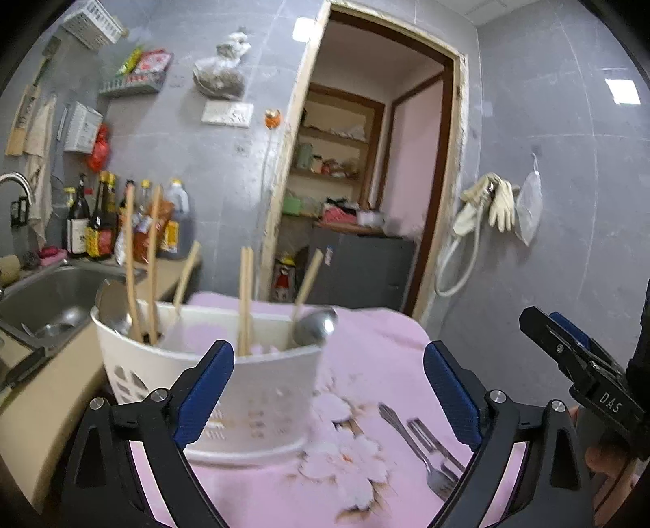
The range from the camera to the spot at [296, 124] is 745 mm.
The spot at [314, 117] lies at a distance from the spot at [467, 284] of about 1861 mm.
Measured in 3D, the distance from the spot at [191, 163] to the spot at [296, 124] is 379 mm.
For the spot at [467, 284] versus the spot at [191, 163], the deeper object is the spot at [467, 284].
The spot at [453, 86] lies at roughly 839 mm from the camera.
Measured in 3D, the distance from the spot at [338, 182] to the spot at [425, 109] is 1020 mm.
Comparing the spot at [425, 109] and the spot at [314, 117], the smaller distance from the camera belongs to the spot at [425, 109].
The spot at [338, 182] lies at roughly 2127 mm from the camera.
